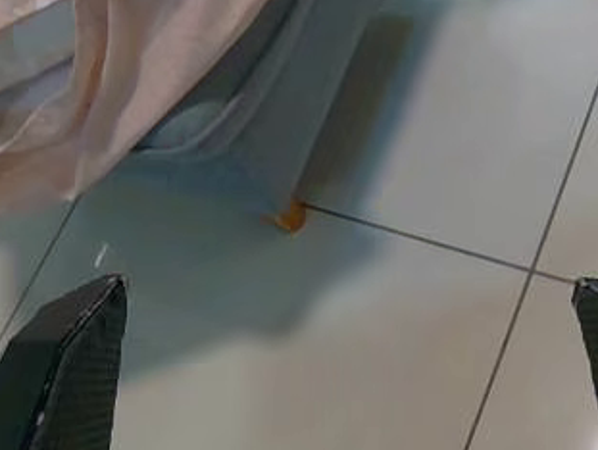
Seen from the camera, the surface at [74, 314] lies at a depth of 3.7 inches.
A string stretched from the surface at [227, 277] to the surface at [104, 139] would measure 16.2 inches.
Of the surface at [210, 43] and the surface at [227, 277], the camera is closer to the surface at [210, 43].
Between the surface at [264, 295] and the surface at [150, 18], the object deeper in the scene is the surface at [264, 295].
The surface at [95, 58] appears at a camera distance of 20.4 inches.
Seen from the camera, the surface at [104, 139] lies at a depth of 22.1 inches.
